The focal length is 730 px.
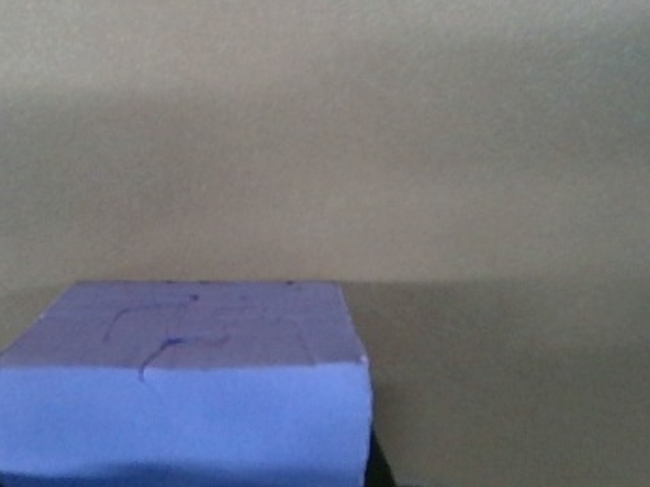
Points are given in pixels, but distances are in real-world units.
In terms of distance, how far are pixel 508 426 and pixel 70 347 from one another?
0.107 m

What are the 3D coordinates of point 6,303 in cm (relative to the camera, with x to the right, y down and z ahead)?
(-7.5, 1.4, 16.5)

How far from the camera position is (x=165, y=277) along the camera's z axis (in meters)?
0.165

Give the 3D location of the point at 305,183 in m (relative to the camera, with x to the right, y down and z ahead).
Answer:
(-0.005, -0.013, 0.160)

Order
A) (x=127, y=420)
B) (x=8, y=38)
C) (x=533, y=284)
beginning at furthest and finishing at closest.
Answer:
(x=533, y=284) > (x=8, y=38) > (x=127, y=420)

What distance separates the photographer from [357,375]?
0.385 feet

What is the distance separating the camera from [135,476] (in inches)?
4.58

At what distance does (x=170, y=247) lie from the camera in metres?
0.163

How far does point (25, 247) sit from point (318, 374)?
8.4cm

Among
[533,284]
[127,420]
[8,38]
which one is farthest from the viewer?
[533,284]

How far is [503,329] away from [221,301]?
66mm

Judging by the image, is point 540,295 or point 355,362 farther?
point 540,295

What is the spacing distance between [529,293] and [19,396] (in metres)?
0.111

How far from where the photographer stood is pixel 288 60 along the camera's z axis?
0.152 metres

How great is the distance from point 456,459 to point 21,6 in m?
0.144

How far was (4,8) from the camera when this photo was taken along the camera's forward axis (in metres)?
0.145

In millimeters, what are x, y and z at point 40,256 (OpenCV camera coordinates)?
(-66, 3, 162)

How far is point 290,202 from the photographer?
16.1cm

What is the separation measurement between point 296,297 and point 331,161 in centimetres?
3.1

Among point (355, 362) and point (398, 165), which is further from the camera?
point (398, 165)

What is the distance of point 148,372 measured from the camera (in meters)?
0.112

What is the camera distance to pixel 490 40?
0.153 metres
